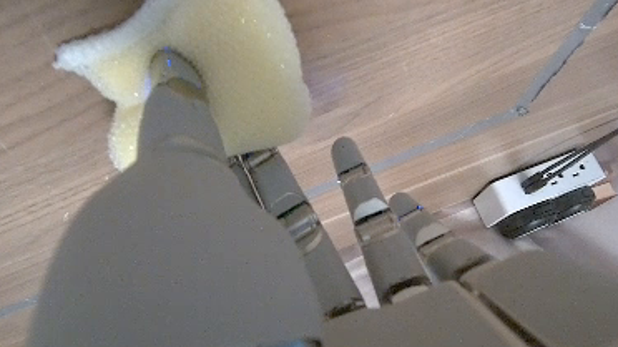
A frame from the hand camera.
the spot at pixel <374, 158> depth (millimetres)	289
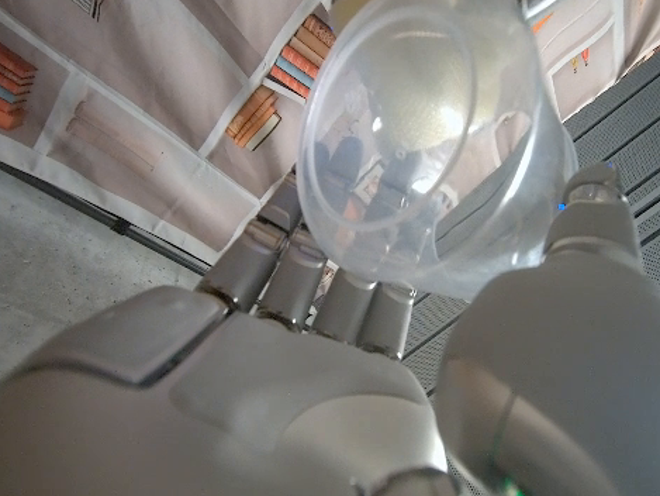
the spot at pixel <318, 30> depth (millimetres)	574
